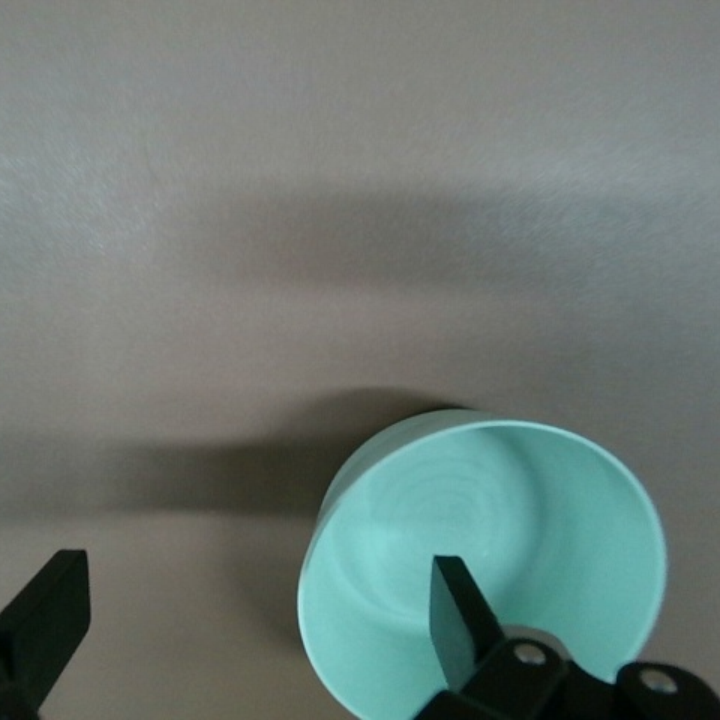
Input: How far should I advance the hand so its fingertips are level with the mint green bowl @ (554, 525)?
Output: Approx. 6.0 centimeters
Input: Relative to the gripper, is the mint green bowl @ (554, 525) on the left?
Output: No
